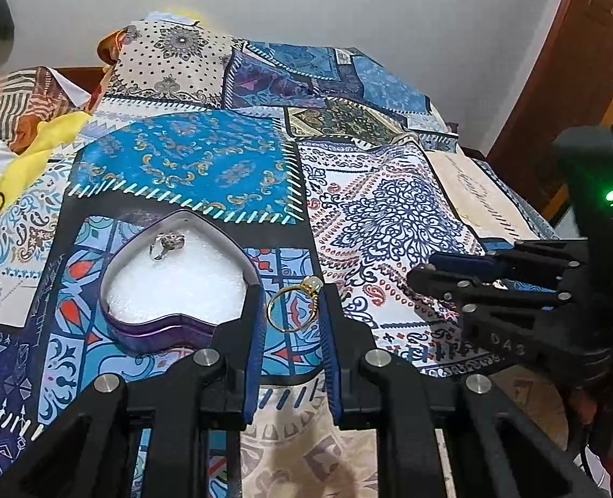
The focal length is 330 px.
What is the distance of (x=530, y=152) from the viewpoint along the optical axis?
168.8 cm

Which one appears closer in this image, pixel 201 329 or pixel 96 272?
pixel 201 329

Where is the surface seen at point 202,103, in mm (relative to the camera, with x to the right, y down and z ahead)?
(-179, -248, 509)

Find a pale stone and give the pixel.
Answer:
(312,284)

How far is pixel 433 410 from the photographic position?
0.226 feet

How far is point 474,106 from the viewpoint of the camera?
1.85 m

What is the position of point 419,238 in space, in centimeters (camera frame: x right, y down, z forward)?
(9.4, -0.7, 26.4)

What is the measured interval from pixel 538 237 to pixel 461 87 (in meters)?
1.78

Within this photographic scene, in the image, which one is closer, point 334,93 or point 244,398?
point 244,398

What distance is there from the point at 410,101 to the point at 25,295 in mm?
864

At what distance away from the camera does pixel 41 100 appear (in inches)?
24.05

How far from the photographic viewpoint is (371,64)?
79.2cm

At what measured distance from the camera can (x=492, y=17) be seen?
53.22 inches

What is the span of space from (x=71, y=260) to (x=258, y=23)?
4.706 ft

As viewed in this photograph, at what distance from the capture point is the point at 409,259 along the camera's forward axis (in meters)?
0.25

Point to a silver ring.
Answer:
(165, 243)

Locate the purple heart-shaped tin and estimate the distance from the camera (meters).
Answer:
[163,333], 0.173 meters

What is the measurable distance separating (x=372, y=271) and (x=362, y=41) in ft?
5.14

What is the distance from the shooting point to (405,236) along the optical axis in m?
0.26

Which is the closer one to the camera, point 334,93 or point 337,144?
point 337,144
